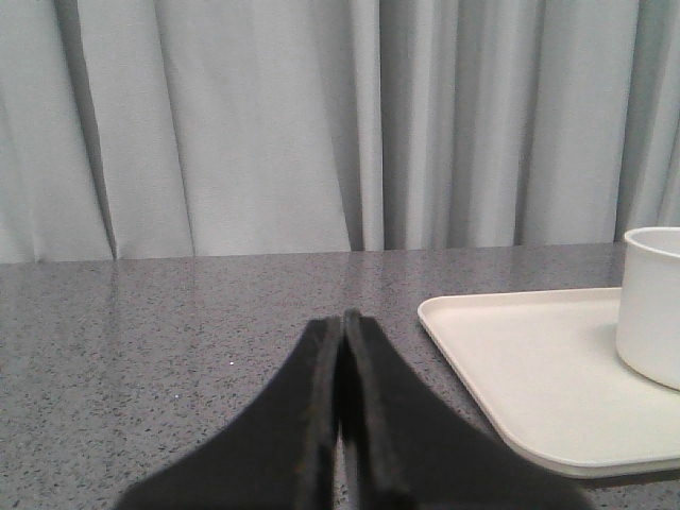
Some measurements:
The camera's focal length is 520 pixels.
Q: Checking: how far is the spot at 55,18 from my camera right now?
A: 54.6 cm.
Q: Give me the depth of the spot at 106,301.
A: 48.8 cm.
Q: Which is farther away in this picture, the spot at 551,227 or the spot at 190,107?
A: The spot at 551,227.
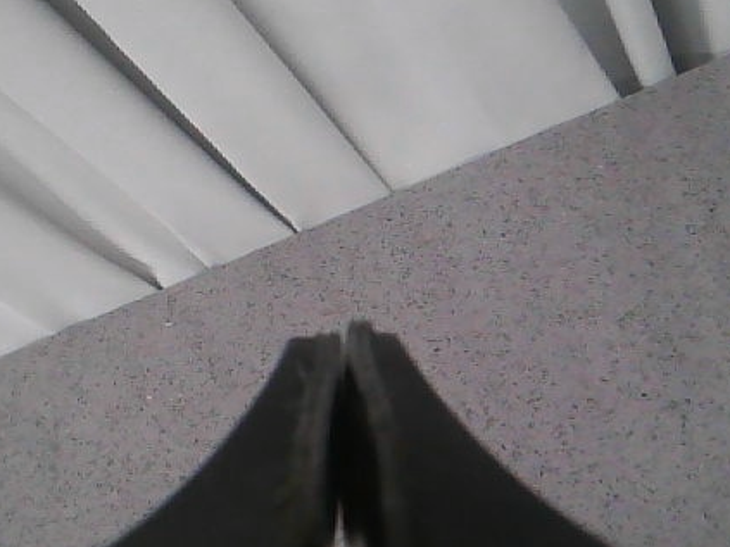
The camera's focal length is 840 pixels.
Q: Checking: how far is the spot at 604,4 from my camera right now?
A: 59.1 cm.
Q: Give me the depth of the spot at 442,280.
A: 61.9 cm.
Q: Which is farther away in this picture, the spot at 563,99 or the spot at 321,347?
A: The spot at 563,99.
